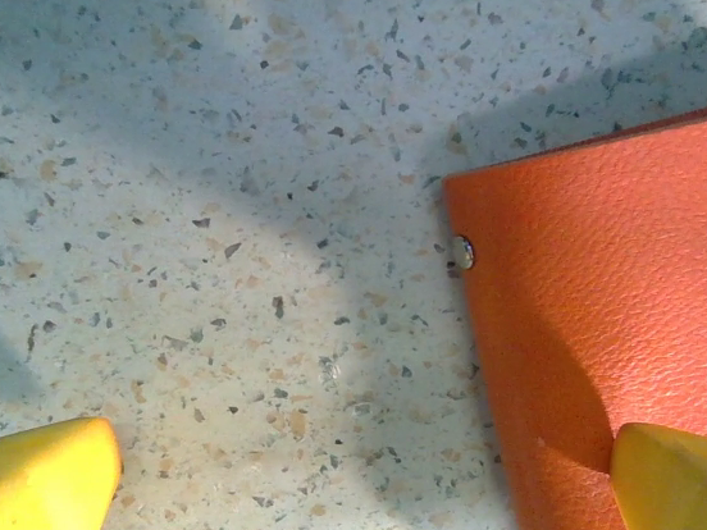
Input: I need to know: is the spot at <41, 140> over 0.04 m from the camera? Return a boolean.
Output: true
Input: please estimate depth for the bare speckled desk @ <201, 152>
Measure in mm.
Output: approx. 94 mm
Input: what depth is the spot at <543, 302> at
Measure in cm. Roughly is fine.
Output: approx. 9 cm
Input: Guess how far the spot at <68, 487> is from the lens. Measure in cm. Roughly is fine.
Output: approx. 8 cm
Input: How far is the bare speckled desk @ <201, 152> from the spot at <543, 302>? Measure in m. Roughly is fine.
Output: approx. 0.07 m
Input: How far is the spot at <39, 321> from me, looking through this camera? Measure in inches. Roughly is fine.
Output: approx. 4 in
